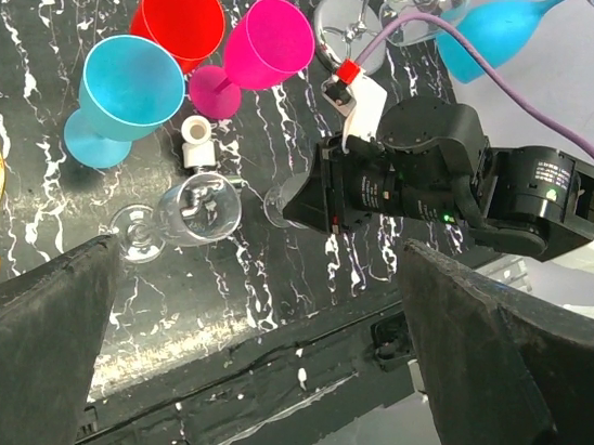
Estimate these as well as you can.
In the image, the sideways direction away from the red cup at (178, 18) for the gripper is right.
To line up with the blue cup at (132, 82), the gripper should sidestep left.
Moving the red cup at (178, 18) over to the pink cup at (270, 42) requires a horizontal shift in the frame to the right.
